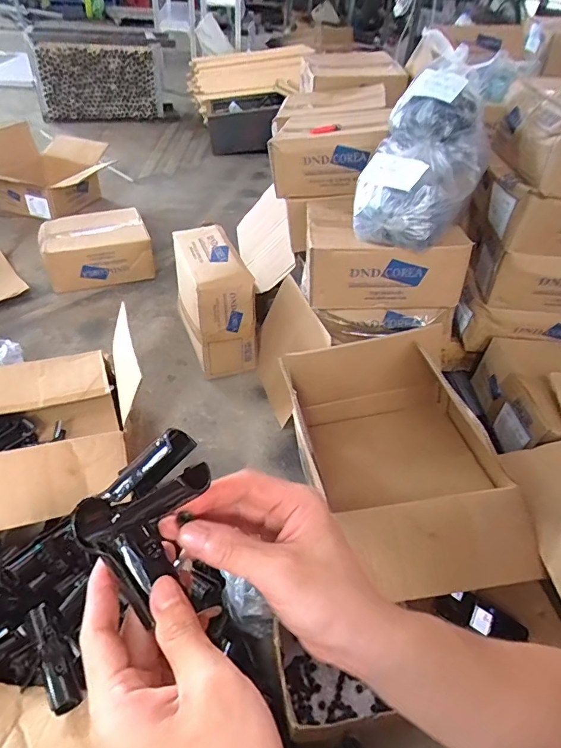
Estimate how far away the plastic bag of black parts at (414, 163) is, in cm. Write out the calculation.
Opposite edges: (464, 50), (366, 243)
Real span ≈ 43.0 cm
Apparent span = √((464 − 366)² + (243 − 50)²) = 216 px
Focal length ≈ 450 px
Distance from the camera = focal length × real span ÷ apparent span = 450 × 43.0 ÷ 216 = 89.6 cm
